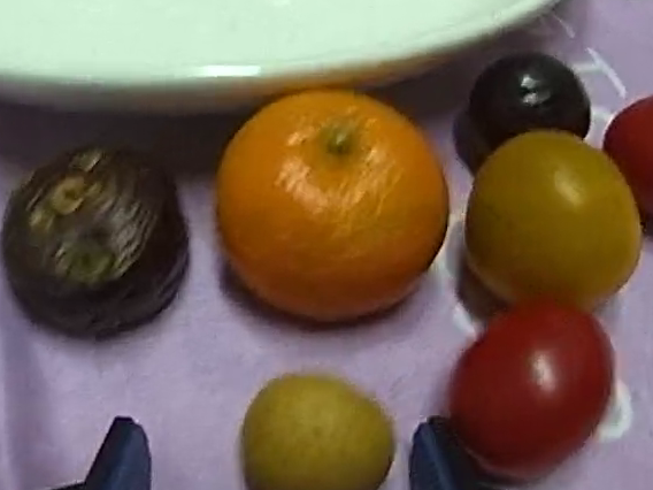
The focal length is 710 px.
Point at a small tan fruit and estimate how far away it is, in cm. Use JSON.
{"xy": [316, 443], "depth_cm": 10.9}
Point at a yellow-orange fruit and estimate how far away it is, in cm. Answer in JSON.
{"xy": [550, 219], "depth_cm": 12.0}
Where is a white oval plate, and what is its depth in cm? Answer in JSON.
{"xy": [163, 29], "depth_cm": 18.1}
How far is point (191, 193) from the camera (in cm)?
15.7
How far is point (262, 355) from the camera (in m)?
0.136
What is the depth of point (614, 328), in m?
0.141
